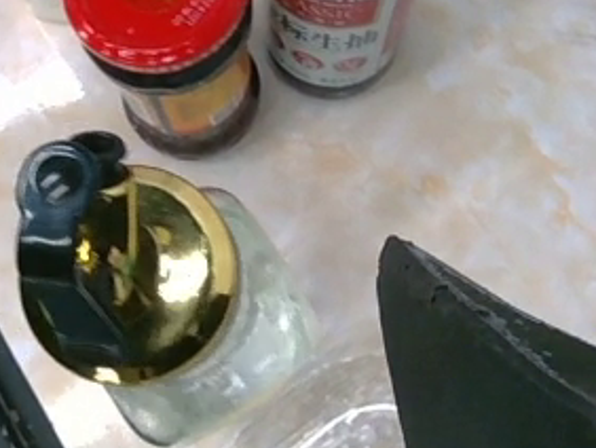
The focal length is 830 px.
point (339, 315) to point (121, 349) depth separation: 28cm
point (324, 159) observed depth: 40cm
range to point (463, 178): 40cm
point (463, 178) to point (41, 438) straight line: 23cm
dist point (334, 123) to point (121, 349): 30cm
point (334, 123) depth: 41cm
